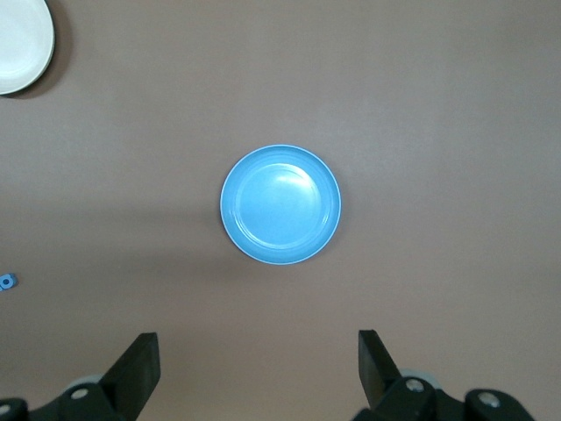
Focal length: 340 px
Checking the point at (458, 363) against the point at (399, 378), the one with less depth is the point at (399, 378).
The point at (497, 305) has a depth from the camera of 59.8 centimeters.
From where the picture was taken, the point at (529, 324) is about 60.1 centimeters away.
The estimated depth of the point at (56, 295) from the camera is 60.2 centimeters.
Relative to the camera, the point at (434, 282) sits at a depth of 59.5 centimeters.
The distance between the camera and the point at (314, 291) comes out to 59.8 centimeters.
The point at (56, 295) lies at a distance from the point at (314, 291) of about 46.1 centimeters.
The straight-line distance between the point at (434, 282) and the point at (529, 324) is 19.0 centimeters.
